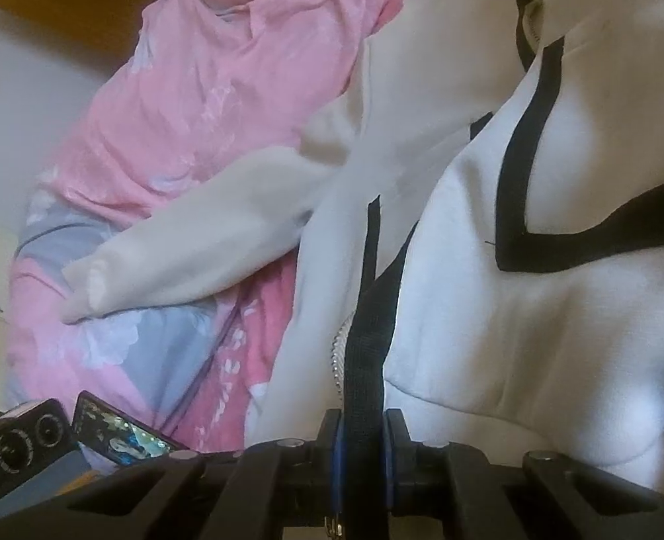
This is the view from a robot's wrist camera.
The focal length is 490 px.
Q1. What's the range from the camera to point (x=199, y=325), in centimetres?
A1. 56.2

Q2. Could you estimate how far point (x=58, y=159) is from the camera, in centimetres?
A2. 70.6

Q3. 28 cm — is point (x=202, y=413) closer than that to the camera? Yes or no?
A3. No.

Q4. Quick one: depth of point (x=241, y=393), in centimetres?
A4. 45.8

Q5. How far off is point (x=479, y=482) from whoever took this picture, in centimetres?
A5. 7.7

Q6. what is distance between point (x=58, y=159) and point (x=145, y=79)
Use centimetres.
A6. 19.0

